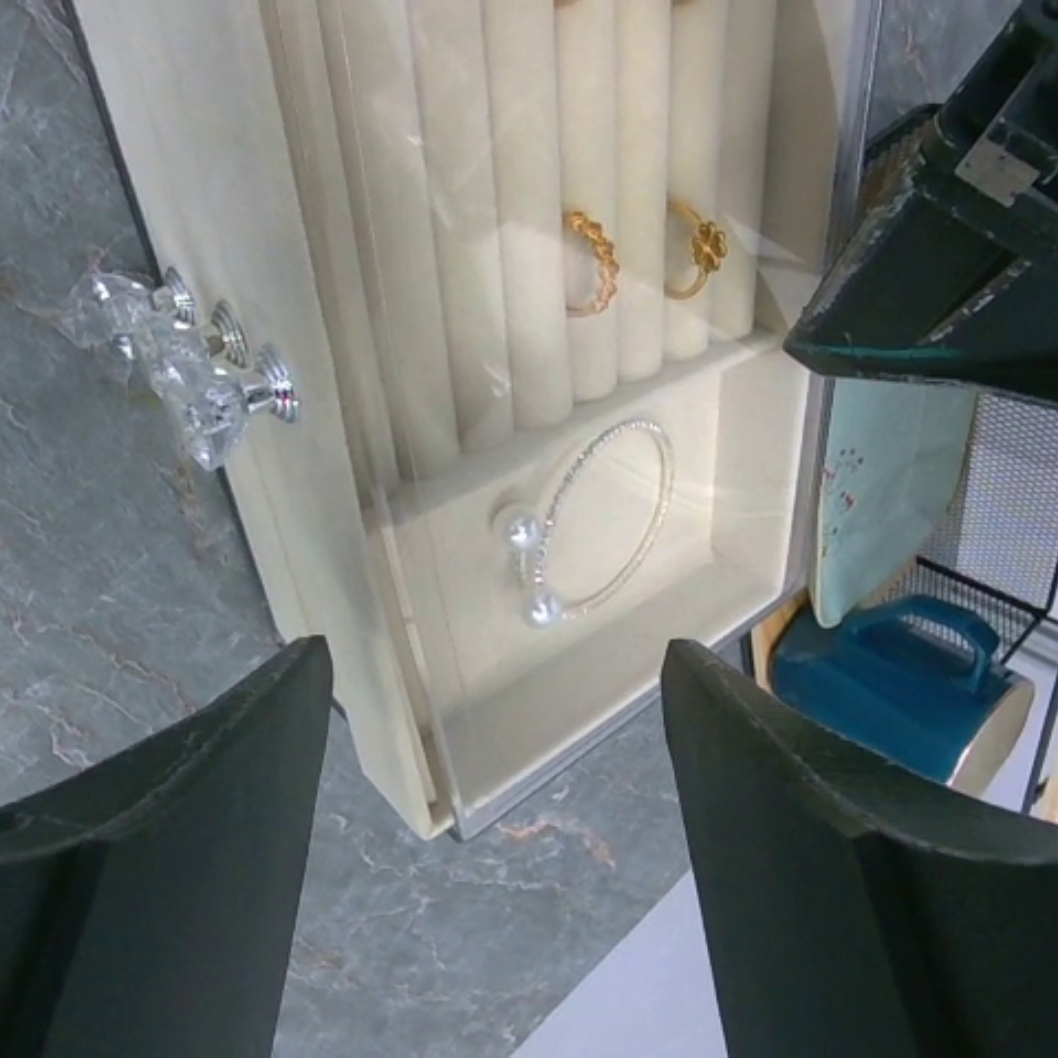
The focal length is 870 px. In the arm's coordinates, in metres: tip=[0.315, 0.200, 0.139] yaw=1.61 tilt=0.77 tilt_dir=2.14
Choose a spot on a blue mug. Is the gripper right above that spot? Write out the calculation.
Blue mug: pixel (898, 673)
Going straight down, the gripper lands at: (388, 572)
Gap right in the image ≈ 0.285 m
Gap up in the image ≈ -0.178 m
Image right, in the arm's axes = (cos(yaw), sin(yaw)) = (cos(1.61), sin(1.61)) = (-0.039, 0.999)
Image up, in the arm's axes = (-sin(yaw), cos(yaw)) = (-0.999, -0.039)
Move = gap right × image right + gap up × image up = 0.285 × (-0.039, 0.999) + (-0.178) × (-0.999, -0.039) = (0.167, 0.292) m
Goal = tip + move = (0.315, 0.200) + (0.167, 0.292) = (0.482, 0.492) m
Distance to move = √(0.167² + 0.292²) = 0.336 m
Lined up (within 0.02 m)? 0.336 ≥ 0.02, so no
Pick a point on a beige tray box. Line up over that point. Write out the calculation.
Beige tray box: pixel (203, 199)
Going straight down, the gripper lands at: (388, 572)
Gap right in the image ≈ -0.011 m
Gap up in the image ≈ 0.067 m
Image right, in the arm's axes = (cos(yaw), sin(yaw)) = (cos(1.61), sin(1.61)) = (-0.039, 0.999)
Image up, in the arm's axes = (-sin(yaw), cos(yaw)) = (-0.999, -0.039)
Move = gap right × image right + gap up × image up = -0.011 × (-0.039, 0.999) + 0.067 × (-0.999, -0.039) = (-0.067, -0.014) m
Goal = tip + move = (0.315, 0.200) + (-0.067, -0.014) = (0.248, 0.186) m
Distance to move = √((-0.067)² + (-0.014)²) = 0.068 m
Already lined up (within 0.02 m)? 0.068 ≥ 0.02, so no
